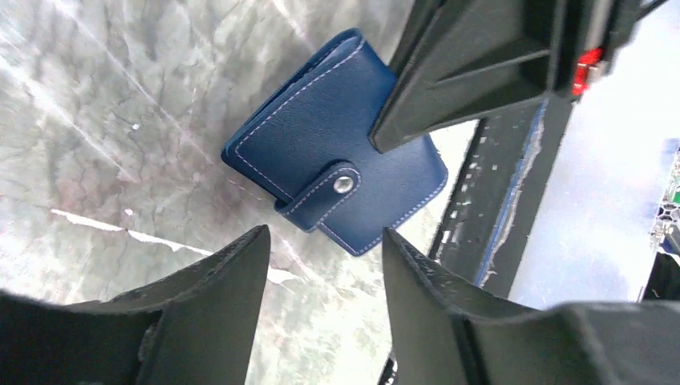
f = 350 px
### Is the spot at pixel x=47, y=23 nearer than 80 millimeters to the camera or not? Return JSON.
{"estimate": false}

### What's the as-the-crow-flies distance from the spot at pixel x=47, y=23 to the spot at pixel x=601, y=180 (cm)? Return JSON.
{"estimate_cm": 51.8}

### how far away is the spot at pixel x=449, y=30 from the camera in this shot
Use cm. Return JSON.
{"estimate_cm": 12.9}

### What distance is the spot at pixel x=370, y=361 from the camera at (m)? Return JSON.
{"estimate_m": 0.244}

